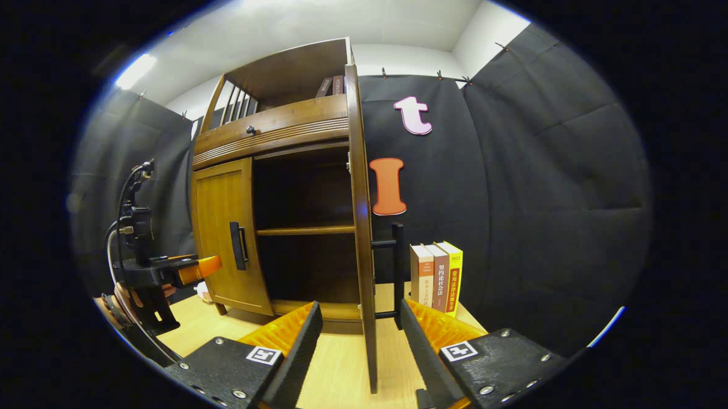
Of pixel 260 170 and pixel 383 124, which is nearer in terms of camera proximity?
pixel 260 170

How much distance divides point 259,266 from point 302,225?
0.577 feet

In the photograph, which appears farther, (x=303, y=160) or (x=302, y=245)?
(x=302, y=245)

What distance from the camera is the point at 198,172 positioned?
0.462 metres

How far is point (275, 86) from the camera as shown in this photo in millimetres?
740

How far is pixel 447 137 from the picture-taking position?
93.0 centimetres

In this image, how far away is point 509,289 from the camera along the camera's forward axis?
726 mm

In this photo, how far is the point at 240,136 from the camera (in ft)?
1.506

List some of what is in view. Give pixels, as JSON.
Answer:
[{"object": "table", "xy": [337, 377]}]

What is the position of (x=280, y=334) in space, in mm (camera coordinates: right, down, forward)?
(-50, 89, 86)

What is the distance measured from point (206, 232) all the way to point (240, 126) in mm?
390

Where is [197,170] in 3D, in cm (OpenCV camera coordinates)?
(-55.0, -13.6, 46.8)

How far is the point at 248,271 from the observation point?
44.8 cm

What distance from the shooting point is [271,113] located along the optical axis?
45.7 centimetres

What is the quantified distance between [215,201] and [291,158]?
0.278 meters

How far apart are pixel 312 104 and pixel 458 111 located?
2.943 feet

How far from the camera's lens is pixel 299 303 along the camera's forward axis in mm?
511
